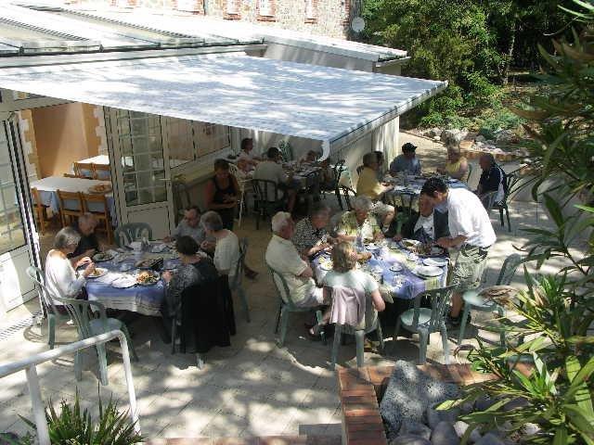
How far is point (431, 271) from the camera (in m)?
5.770
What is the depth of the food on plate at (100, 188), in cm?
925.8
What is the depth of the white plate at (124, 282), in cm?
567.6
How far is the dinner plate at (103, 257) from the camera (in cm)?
631.4
